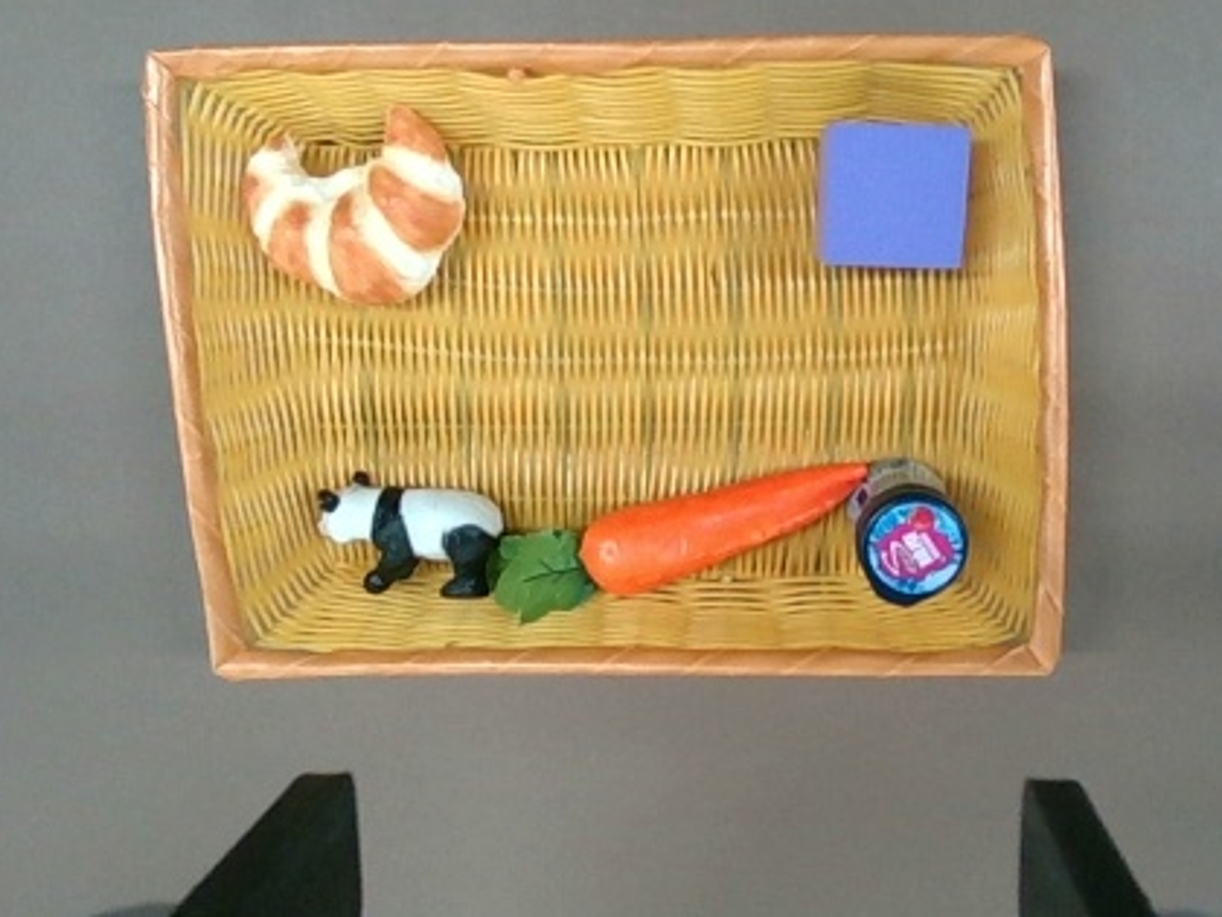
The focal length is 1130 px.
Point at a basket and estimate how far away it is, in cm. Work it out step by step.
Location: (629, 333)
Opposite edges: (171, 369), (1061, 353)
Apparent size = sqrt((1061 - 171)**2 + (369 - 353)**2) = 890 px
Actual size ~ 39.7 cm
Distance from the camera = focal length * actual size / apparent size = 1130 * 39.7 / 890 = 50.4 cm
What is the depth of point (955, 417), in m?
0.557
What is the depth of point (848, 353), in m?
0.558
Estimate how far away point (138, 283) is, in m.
0.562
